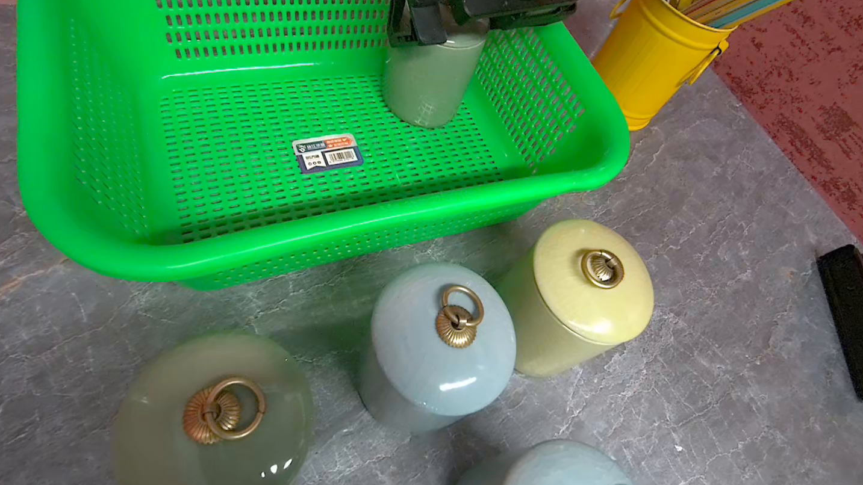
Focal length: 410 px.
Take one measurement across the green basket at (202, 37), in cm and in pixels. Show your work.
Real size ≈ 37.5 cm
Edge pixels: (18, 104), (616, 104)
Apparent size = 616 - 18 = 598 px
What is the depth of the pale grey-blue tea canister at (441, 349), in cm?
21.3
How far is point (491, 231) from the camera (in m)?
0.361
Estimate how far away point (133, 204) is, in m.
0.266
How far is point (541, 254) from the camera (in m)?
0.251
